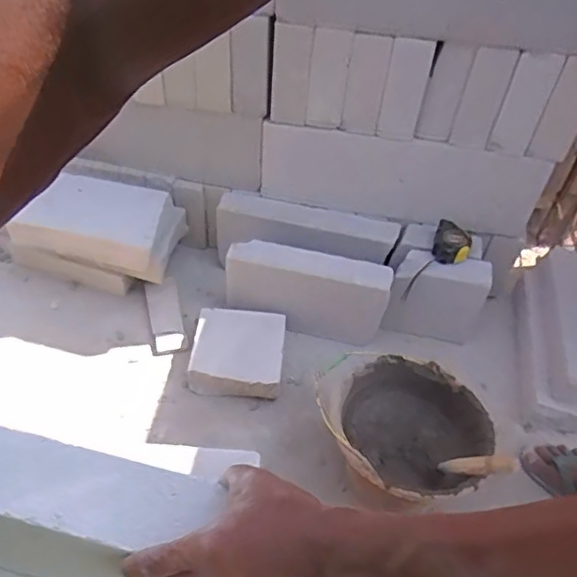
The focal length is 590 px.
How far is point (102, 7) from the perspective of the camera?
0.271 metres

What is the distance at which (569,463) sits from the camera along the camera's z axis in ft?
3.771

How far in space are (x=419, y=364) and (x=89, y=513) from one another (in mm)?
805

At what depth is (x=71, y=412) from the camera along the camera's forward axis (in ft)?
4.040

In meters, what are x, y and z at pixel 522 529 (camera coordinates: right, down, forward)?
(0.123, 0.127, 0.308)

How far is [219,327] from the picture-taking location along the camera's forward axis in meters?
1.267

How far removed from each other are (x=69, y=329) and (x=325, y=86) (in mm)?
763

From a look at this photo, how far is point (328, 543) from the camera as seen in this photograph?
1.201 feet

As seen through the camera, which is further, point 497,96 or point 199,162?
point 199,162

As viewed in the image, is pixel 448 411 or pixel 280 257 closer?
pixel 448 411

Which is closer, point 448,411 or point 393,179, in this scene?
point 448,411

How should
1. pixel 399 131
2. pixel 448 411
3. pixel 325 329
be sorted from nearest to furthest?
pixel 448 411 < pixel 399 131 < pixel 325 329

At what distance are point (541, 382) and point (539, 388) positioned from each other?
0.53 inches

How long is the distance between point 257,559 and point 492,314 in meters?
1.136

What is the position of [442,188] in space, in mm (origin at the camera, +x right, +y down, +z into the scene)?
(325, -208, 1320)

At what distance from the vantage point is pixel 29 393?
123.9 cm

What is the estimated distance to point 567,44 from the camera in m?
1.064

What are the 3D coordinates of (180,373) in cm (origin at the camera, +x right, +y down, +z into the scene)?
(-24.1, 19.0, 128.3)

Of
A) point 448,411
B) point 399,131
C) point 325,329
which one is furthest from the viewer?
point 325,329

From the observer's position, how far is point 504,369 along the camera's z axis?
132.4 cm

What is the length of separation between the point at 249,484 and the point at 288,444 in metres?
0.776

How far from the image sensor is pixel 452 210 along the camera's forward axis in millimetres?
1342

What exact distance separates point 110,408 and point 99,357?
125mm
